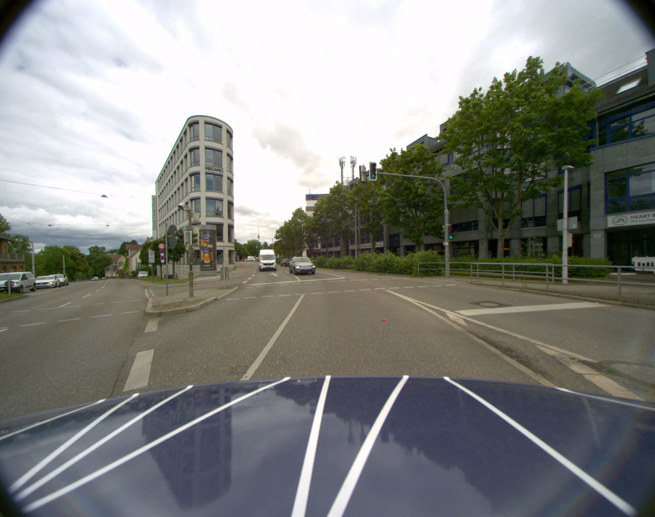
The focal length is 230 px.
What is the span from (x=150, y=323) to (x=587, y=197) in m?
28.0

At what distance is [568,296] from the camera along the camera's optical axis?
294 inches

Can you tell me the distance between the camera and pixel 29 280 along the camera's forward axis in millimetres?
20036

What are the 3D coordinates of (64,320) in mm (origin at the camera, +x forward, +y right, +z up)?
(7703, -8859, -1999)

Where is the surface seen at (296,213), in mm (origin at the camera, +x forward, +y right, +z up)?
(59338, -8270, 12210)

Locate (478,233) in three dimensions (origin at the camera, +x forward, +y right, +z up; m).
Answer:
(22.61, 14.76, 2.69)

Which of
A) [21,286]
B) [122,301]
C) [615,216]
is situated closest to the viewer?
[122,301]

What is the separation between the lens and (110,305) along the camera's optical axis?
35.0 ft

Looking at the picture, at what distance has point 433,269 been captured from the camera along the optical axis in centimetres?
1522

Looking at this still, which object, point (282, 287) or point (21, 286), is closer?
point (282, 287)

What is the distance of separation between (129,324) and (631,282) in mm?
21317

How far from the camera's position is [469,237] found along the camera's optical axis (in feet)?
77.2

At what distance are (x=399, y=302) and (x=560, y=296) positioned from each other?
203 inches

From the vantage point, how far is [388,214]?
94.2ft

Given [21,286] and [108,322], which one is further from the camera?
[21,286]

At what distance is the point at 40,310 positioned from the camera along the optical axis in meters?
10.1

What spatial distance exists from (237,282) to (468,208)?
23.2m

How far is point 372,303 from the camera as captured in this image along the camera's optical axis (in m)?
7.84

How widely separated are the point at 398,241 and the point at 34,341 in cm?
3398

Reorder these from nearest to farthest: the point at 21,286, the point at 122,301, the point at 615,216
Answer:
the point at 122,301
the point at 615,216
the point at 21,286

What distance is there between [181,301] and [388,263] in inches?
558

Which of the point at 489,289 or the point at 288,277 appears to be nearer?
the point at 489,289

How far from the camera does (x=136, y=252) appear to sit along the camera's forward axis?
68.7m
